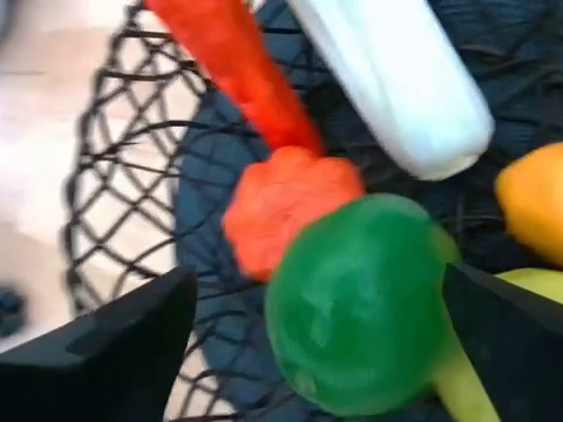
Printed on a clear overhead transparency and flipped over, which side of the leek would the carrot show up on, left or right?
[a] left
[b] right
b
If we keep only the pixel columns to the left of the carrot's center, is the leek's center kept?
[a] no
[b] yes
a
Under the convention that brightness falls off with distance from the lens in a depth image, which object shows up more dimly, the green lime or the carrot?
[a] the green lime
[b] the carrot
b
